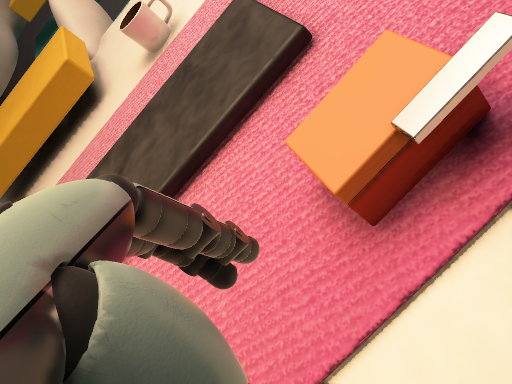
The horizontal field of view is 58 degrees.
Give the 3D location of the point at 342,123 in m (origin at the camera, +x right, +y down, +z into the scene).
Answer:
(0.075, -0.060, 0.404)

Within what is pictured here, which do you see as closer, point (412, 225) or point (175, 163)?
point (412, 225)

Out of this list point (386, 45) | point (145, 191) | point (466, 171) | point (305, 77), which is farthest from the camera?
point (305, 77)

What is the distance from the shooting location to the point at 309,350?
15.55 inches

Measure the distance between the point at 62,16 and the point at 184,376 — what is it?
160.4 centimetres

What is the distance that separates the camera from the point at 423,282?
357 mm

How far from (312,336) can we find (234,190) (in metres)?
0.231

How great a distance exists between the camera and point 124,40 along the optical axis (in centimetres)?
126.1

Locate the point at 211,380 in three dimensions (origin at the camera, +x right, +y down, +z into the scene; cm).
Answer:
(-0.8, 3.2, 8.0)

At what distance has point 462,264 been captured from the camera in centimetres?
35.0

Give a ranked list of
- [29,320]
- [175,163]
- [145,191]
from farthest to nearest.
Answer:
[175,163] → [145,191] → [29,320]

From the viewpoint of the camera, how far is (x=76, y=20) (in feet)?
4.717

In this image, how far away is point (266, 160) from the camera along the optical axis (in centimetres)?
56.2

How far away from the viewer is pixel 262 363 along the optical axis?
42.2 centimetres

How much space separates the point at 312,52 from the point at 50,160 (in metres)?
0.852

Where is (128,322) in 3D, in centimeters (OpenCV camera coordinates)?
(-2.0, 2.1, 7.4)

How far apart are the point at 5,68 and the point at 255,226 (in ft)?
6.031

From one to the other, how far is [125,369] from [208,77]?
2.198 feet

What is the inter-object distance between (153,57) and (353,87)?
727 millimetres

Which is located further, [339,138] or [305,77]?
[305,77]

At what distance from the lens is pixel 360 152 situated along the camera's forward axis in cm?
37.3

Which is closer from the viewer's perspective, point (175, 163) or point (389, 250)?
point (389, 250)

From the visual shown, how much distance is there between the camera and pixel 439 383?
1.054 feet
